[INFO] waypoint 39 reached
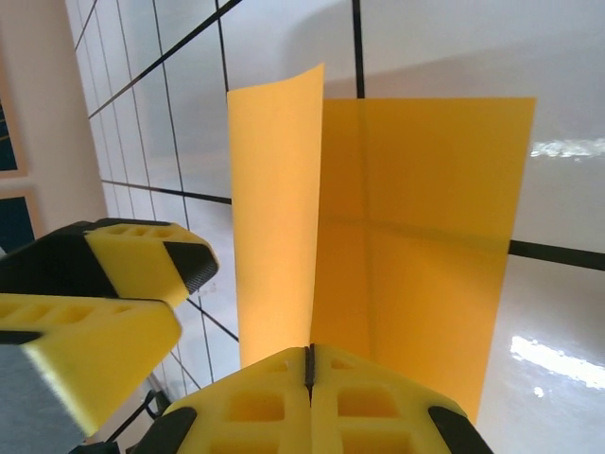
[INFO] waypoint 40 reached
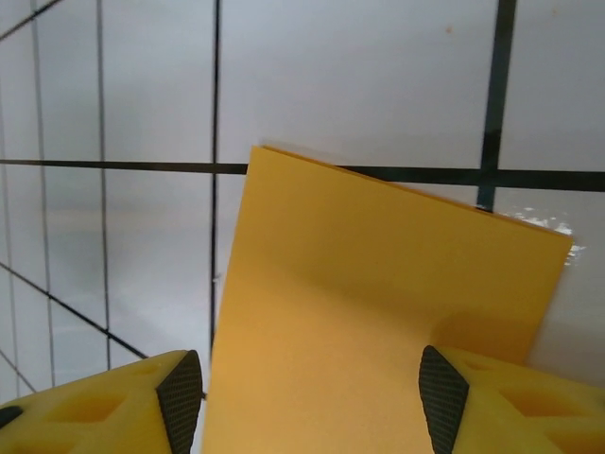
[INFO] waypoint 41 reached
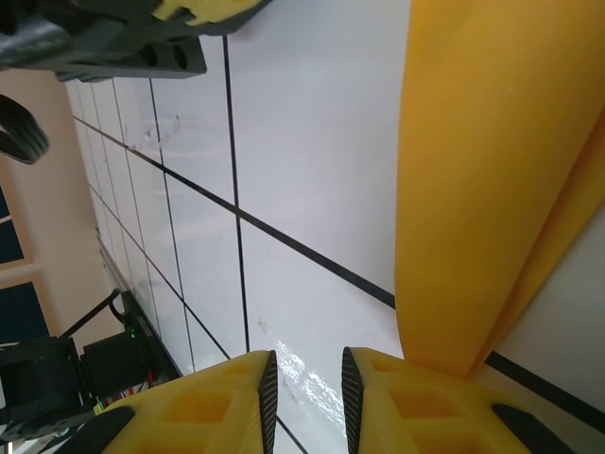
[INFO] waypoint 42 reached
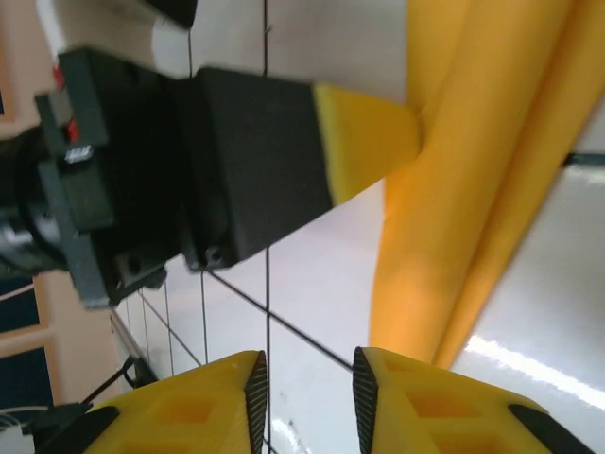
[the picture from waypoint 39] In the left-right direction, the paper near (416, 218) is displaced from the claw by 34 mm to the right.
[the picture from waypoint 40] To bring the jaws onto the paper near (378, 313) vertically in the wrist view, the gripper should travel 4 mm up.
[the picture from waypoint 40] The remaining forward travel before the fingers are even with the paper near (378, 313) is 16 mm.
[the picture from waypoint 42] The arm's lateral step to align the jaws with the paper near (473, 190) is 47 mm to the right.
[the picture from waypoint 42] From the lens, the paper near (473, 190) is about 107 mm away.
